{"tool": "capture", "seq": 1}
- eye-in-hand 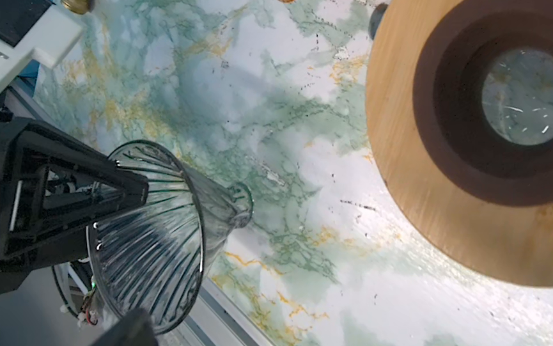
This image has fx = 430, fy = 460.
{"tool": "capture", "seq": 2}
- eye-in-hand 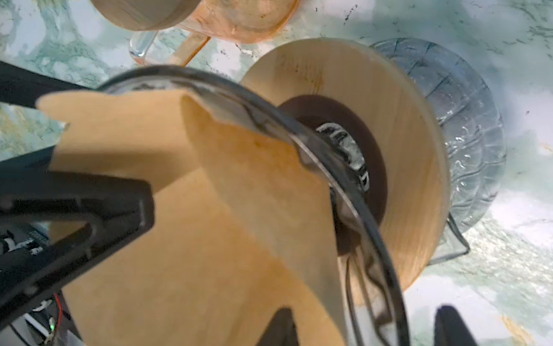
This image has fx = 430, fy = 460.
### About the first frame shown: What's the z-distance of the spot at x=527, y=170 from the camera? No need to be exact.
The depth of the spot at x=527, y=170 is 113 millimeters.

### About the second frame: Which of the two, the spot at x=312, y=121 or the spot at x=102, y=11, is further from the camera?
Of the spot at x=312, y=121 and the spot at x=102, y=11, the one sitting further away is the spot at x=102, y=11.

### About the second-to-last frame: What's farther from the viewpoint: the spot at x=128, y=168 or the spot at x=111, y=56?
As for the spot at x=128, y=168 and the spot at x=111, y=56, the farther away is the spot at x=111, y=56.

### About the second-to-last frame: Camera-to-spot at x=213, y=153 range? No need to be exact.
The spot at x=213, y=153 lies at roughly 382 millimeters from the camera.

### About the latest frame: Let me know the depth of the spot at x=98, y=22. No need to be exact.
The camera sees the spot at x=98, y=22 at a depth of 414 millimeters.

